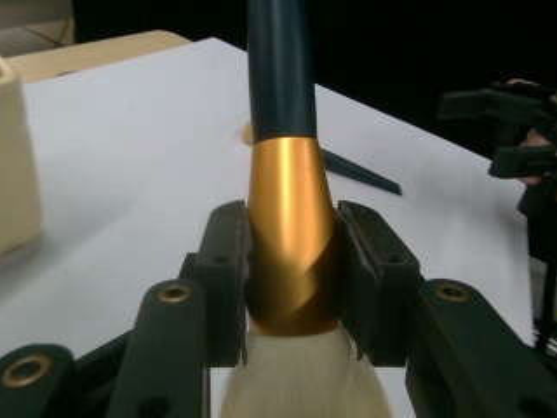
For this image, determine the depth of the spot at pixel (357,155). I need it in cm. Approx. 43.6 centimeters
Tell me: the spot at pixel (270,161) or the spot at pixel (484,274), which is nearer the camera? The spot at pixel (270,161)
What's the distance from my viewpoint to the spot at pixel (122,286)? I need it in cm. Approx. 22.5 centimeters
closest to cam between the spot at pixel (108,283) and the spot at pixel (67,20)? The spot at pixel (108,283)
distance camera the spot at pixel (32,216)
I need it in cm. Approx. 21.4 centimeters
